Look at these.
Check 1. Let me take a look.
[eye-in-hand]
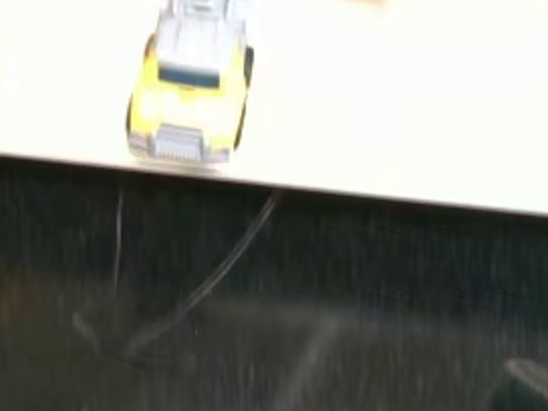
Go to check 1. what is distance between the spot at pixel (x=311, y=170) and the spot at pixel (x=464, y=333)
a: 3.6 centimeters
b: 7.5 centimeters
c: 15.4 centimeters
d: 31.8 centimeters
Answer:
c
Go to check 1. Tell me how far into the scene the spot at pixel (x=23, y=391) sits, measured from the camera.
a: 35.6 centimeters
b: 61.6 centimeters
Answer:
a
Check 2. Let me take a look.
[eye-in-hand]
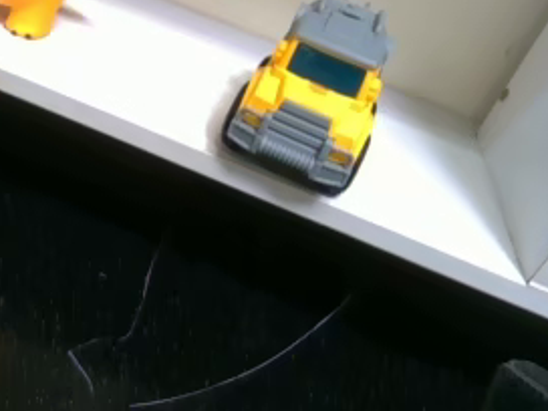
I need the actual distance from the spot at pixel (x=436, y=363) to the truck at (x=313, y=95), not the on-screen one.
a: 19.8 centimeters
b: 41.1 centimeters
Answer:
a
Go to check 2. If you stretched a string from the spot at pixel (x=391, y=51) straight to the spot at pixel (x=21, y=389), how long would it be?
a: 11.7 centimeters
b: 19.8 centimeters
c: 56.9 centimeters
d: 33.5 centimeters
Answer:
d
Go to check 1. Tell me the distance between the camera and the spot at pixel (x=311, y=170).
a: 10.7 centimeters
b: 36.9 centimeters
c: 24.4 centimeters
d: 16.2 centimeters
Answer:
b
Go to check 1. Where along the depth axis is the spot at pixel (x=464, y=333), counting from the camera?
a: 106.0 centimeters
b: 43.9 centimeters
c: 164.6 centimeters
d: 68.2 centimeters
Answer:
b
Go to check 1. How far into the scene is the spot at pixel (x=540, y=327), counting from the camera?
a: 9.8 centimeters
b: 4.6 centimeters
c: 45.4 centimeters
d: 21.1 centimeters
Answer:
c
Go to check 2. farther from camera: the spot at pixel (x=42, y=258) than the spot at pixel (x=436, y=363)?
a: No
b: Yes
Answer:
a
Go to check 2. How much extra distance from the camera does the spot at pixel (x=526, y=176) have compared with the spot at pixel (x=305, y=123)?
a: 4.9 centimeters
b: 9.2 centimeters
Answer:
b
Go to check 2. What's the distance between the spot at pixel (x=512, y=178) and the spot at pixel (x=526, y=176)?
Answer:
1.5 centimeters
